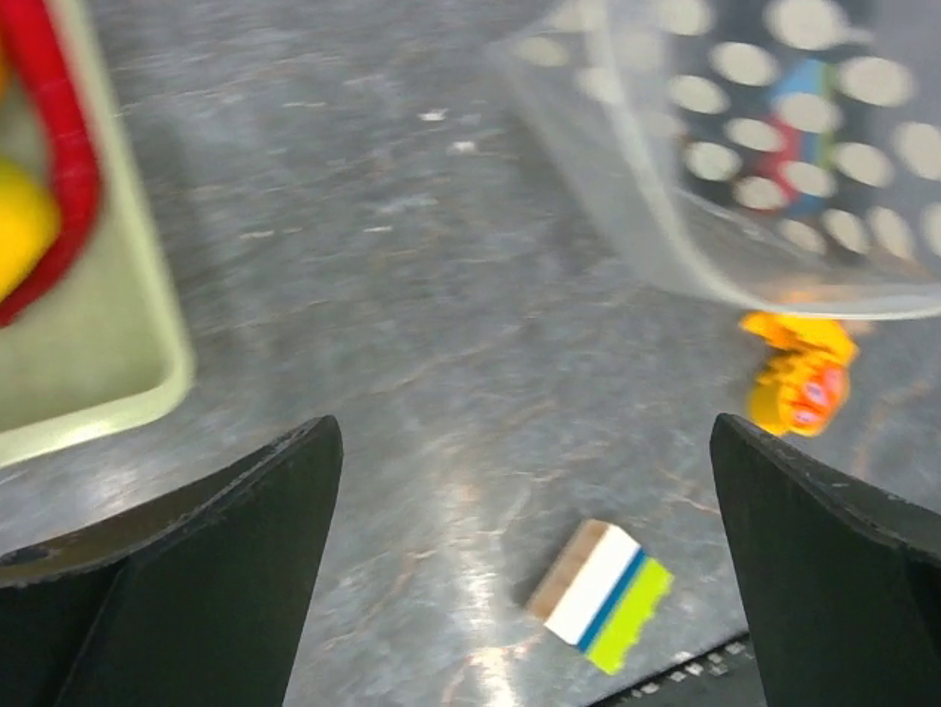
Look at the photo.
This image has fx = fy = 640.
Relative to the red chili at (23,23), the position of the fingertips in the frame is lower.
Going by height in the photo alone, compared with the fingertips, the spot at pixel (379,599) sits lower.
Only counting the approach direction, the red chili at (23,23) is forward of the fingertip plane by 19.7 centimeters.
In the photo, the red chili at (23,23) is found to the left of the gripper.
